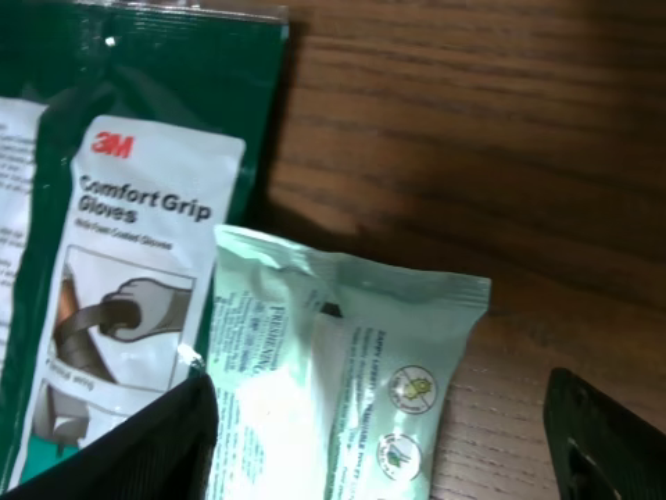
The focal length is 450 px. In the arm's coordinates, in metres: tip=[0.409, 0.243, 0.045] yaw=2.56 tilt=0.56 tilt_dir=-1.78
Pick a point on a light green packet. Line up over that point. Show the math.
Light green packet: pixel (342, 328)
Spot straight below the gripper: (396, 385)
Offset right in the picture ≈ -0.016 m
Offset up in the picture ≈ 0.015 m
Picture right, in the arm's axes = (cos(yaw), sin(yaw)) = (cos(2.56), sin(2.56)) = (-0.836, 0.549)
Picture up, in the arm's axes = (-sin(yaw), cos(yaw)) = (-0.549, -0.836)
Move = offset right × picture right + offset up × picture up = -0.016 × (-0.836, 0.549) + 0.015 × (-0.549, -0.836) = (0.005, -0.021) m
Target = tip + move = (0.409, 0.243) + (0.005, -0.021) = (0.414, 0.222) m
Distance to move = √(0.005² + (-0.021)²) = 0.022 m
Already lined up (within 0.02 m)? 0.022 ≥ 0.02, so no
